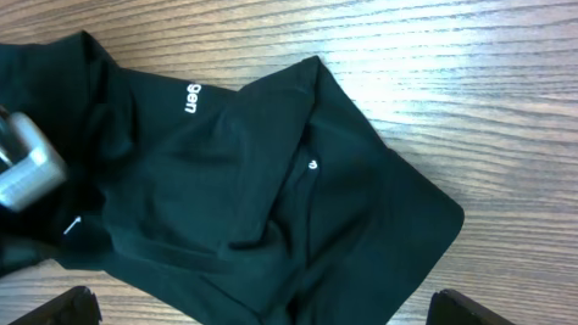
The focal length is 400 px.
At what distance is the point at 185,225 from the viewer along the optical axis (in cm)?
30.5

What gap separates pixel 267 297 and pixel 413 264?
112mm

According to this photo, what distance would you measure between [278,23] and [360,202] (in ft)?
0.50

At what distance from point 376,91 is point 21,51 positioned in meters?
0.32

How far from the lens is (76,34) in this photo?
32.7cm

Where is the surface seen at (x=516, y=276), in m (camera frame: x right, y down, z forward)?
(0.162, 0.082, 0.292)

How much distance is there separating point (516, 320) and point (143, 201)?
29.3 centimetres

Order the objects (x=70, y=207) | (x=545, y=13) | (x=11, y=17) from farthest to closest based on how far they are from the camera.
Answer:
(x=11, y=17), (x=70, y=207), (x=545, y=13)

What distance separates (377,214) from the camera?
28.9 cm

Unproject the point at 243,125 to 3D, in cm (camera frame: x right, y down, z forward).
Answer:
(-3.5, -2.8, 30.0)

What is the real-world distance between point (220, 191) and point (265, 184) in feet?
0.12

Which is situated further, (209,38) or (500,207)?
(209,38)

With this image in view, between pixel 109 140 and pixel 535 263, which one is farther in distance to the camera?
pixel 109 140

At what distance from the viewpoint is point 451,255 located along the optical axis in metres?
0.30

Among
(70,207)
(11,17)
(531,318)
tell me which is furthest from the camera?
(11,17)

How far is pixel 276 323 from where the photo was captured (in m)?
0.31

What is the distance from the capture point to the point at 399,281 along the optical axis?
0.29 meters

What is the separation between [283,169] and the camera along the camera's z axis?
28.4 centimetres

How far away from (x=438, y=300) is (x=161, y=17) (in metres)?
0.32

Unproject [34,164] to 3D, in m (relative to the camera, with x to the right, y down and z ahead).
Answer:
(-0.147, 0.001, 0.217)

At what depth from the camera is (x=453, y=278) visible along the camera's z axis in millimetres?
302

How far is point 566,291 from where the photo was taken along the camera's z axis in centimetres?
28.6

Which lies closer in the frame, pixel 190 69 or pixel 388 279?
pixel 388 279
